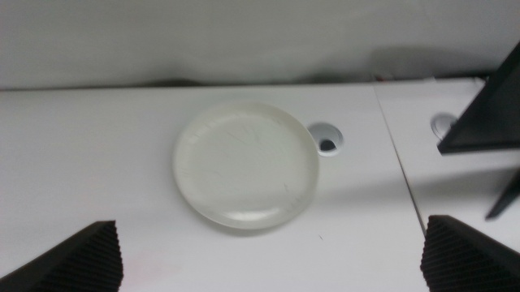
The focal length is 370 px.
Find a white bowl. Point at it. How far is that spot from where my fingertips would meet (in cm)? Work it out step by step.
Where the fingertips would meet: at (277, 246), depth ≈ 11.9 cm
White bowl: at (245, 165), depth ≈ 47.3 cm
Ahead = object depth - fingertip depth = 47.3 - 11.9 = 35.4 cm
Right of the fingertips ≈ -1.9 cm
Down from the fingertips ≈ -1.0 cm
Distance = sqrt(ahead^2 + right^2 + down^2) = sqrt(35.4^2 + (-1.9)^2 + (-1.0)^2) = 35.5 cm
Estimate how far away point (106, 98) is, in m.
0.517
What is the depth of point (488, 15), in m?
0.558
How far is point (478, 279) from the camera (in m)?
0.092
